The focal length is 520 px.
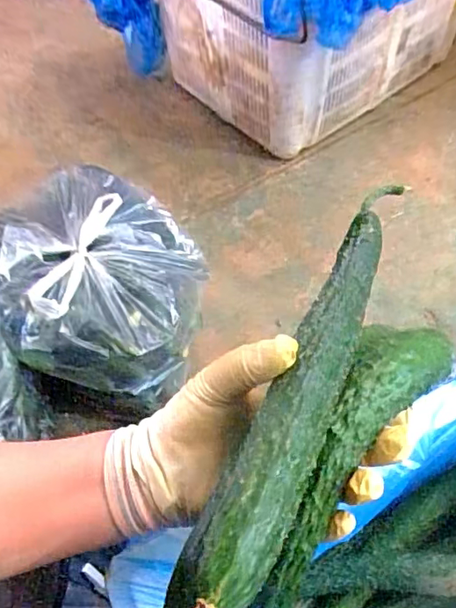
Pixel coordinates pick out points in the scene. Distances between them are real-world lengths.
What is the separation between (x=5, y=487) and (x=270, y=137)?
1.06 metres

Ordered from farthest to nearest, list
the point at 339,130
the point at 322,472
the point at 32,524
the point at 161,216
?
the point at 339,130, the point at 161,216, the point at 32,524, the point at 322,472

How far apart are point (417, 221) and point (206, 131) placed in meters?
0.49

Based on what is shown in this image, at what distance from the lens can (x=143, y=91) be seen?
135.5cm

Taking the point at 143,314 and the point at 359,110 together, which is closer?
the point at 143,314

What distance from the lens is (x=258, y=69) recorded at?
110.3 cm

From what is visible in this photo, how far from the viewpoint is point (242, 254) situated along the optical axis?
112.4 cm

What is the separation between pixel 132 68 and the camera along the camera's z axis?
53.46 inches

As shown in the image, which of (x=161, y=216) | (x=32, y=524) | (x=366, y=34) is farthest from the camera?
(x=366, y=34)

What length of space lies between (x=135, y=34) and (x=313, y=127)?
0.41 m

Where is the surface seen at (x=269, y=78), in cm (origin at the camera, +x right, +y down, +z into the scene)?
(8.6, -38.4, 111.4)

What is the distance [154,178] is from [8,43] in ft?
1.81

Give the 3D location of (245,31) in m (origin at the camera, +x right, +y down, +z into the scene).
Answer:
(0.041, -0.444, 1.084)

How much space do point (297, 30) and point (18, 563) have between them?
38.11 inches

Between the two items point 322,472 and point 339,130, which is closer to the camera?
point 322,472

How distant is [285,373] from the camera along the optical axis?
25.0 centimetres

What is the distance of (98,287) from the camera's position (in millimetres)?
790

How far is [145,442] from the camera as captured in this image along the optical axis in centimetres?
28.2

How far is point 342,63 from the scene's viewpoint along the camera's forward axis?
1.13 meters

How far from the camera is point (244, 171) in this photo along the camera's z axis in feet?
4.02

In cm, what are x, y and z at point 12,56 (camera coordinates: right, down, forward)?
(-48.4, -52.1, 146.3)

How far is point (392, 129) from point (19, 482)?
124.4 cm

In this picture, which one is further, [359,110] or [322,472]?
[359,110]
